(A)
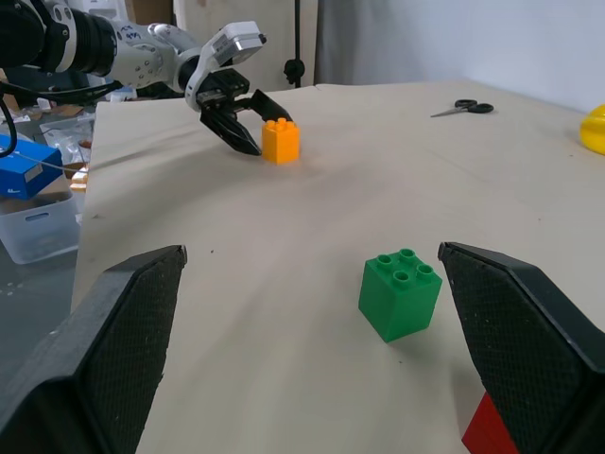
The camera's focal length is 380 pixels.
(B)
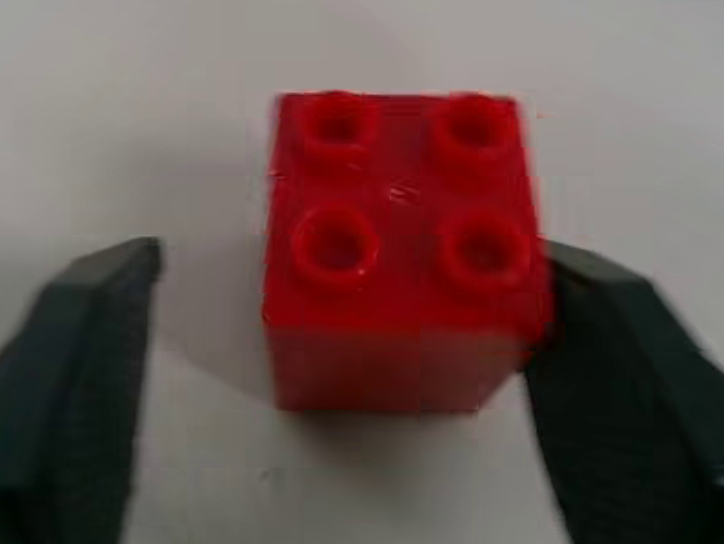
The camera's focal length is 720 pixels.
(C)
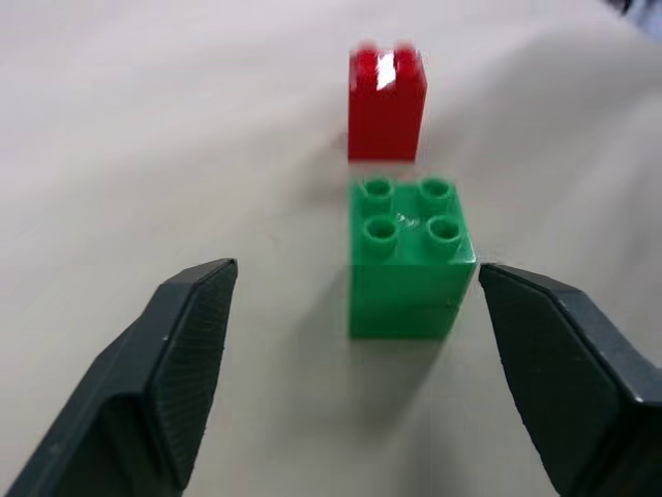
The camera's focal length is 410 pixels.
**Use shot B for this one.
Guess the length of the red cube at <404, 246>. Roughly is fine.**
~4 cm

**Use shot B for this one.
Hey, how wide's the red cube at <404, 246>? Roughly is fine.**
~3 cm

